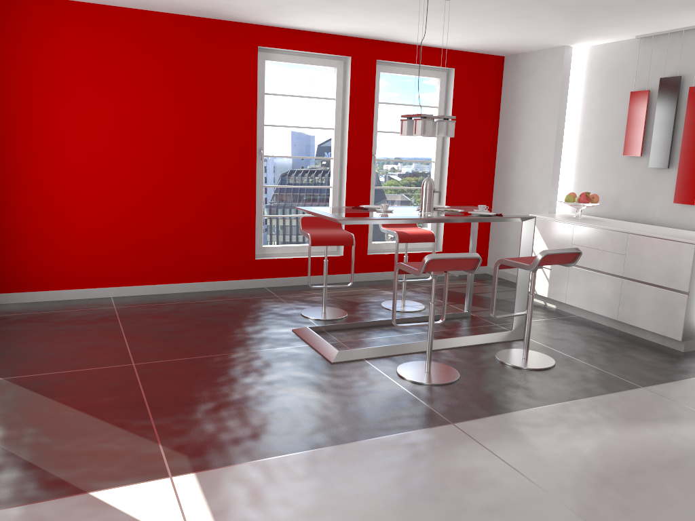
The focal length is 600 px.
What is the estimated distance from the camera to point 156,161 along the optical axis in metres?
5.62

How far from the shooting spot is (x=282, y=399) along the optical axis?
353 cm

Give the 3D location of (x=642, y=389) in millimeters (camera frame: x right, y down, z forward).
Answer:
(1910, 838, 3899)

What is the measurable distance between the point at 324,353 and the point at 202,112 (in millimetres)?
2782

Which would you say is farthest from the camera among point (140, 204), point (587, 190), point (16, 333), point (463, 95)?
point (463, 95)

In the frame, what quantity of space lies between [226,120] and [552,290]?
3.58 metres

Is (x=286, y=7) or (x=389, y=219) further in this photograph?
(x=286, y=7)

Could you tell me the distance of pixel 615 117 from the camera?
5941 mm

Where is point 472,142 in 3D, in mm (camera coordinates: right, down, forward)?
(1466, -1386, 7085)

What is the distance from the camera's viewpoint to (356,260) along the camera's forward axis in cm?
671

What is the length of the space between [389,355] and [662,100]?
3.48 metres

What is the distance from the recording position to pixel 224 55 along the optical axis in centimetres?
571

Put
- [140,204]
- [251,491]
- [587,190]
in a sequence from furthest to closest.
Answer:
[587,190] > [140,204] > [251,491]

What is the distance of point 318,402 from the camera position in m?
3.50

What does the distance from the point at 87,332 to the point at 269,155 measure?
2571mm

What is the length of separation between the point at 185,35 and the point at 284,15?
0.95 metres

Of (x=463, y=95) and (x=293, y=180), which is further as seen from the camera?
(x=463, y=95)

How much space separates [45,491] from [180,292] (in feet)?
11.4

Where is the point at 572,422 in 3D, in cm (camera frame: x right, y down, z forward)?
(126, 91, 338)

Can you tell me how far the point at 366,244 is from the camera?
22.1 ft

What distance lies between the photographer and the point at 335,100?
6.38m

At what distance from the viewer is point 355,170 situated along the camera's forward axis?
21.4 ft
